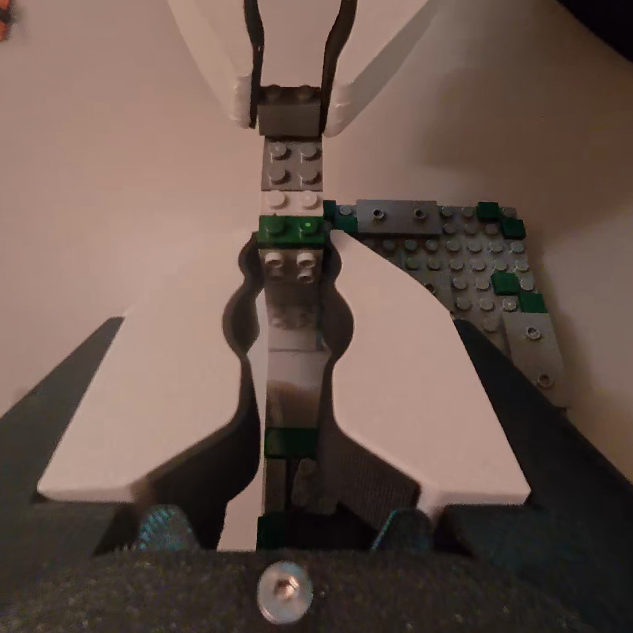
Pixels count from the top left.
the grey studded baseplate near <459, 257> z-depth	6.9 in
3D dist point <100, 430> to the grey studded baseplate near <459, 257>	5.5 in
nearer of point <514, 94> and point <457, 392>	point <457, 392>
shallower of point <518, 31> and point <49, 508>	point <49, 508>
